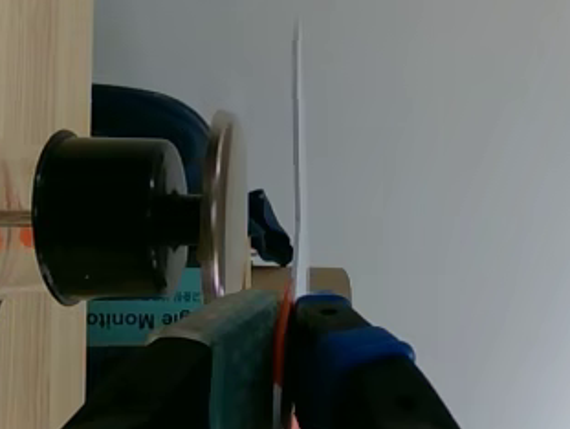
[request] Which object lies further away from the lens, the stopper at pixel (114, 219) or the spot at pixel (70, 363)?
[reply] The spot at pixel (70, 363).
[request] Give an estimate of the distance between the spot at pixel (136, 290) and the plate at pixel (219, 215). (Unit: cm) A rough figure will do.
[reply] ~3 cm.
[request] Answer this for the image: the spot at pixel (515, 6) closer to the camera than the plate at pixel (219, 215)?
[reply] No.
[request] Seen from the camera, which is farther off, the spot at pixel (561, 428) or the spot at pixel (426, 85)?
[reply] The spot at pixel (561, 428).
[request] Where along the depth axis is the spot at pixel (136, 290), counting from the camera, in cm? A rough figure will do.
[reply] ~16 cm.
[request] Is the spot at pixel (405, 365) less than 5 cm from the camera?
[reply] No.
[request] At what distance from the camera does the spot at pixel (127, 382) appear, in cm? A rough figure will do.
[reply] ~9 cm.
